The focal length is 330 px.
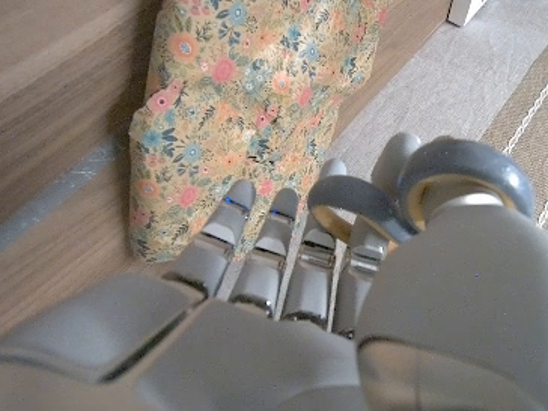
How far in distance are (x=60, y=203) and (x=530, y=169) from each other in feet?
2.19

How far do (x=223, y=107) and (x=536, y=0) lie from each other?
0.85m

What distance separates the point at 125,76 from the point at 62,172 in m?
0.09

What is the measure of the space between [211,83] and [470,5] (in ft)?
2.27

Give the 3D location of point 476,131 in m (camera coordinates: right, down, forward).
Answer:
(0.390, -0.136, 0.592)

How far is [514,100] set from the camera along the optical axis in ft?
1.99

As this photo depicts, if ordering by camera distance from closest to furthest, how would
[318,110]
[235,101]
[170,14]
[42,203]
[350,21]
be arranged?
[170,14]
[42,203]
[235,101]
[350,21]
[318,110]

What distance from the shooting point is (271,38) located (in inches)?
13.92

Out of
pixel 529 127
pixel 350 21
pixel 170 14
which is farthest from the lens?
pixel 529 127

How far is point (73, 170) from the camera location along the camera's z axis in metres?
0.34

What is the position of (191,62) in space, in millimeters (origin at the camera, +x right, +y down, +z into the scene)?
(-60, -103, 303)

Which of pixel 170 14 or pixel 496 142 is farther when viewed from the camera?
pixel 496 142

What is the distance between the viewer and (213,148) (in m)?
0.37

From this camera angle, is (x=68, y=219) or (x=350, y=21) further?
(x=350, y=21)

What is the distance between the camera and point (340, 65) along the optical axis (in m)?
0.44

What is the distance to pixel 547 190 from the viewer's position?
0.50m

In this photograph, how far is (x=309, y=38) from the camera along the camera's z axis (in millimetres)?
382

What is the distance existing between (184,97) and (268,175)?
15.4 cm

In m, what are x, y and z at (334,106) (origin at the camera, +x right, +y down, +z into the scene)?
(0.094, -0.136, 0.506)

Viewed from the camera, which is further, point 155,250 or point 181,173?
point 155,250

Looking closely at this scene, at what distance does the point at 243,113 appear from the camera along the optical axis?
38.3 cm

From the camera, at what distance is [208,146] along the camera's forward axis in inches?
14.33

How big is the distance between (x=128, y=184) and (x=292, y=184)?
0.20 meters
